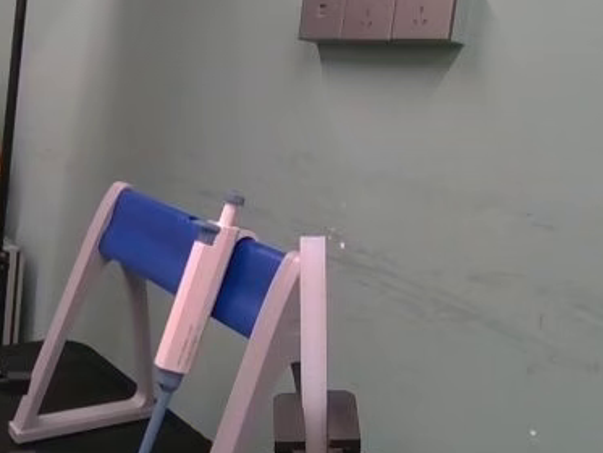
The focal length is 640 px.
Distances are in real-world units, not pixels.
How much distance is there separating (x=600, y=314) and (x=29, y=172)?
1.465 m

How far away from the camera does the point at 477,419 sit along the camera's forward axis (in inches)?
30.78

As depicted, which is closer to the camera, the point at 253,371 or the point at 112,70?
the point at 253,371

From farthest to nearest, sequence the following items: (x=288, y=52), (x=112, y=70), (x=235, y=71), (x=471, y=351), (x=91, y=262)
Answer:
(x=112, y=70) → (x=235, y=71) → (x=288, y=52) → (x=471, y=351) → (x=91, y=262)

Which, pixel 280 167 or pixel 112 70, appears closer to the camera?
pixel 280 167

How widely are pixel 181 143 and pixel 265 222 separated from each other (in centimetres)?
27.6

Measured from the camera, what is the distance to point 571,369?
703 millimetres

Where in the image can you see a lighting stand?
(21, 29)

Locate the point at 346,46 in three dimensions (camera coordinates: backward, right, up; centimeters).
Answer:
(-90.2, 6.4, 25.9)

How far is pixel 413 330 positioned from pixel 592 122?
337 millimetres

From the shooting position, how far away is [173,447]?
2.264ft

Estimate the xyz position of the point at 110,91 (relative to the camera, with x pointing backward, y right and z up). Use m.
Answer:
(-1.374, -0.422, 0.298)

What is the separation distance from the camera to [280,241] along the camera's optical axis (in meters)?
1.010

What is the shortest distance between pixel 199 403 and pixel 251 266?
731 millimetres

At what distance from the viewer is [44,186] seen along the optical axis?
1616mm

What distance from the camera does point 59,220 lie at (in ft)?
5.112

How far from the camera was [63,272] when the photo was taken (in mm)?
1547

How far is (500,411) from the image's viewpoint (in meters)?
0.762
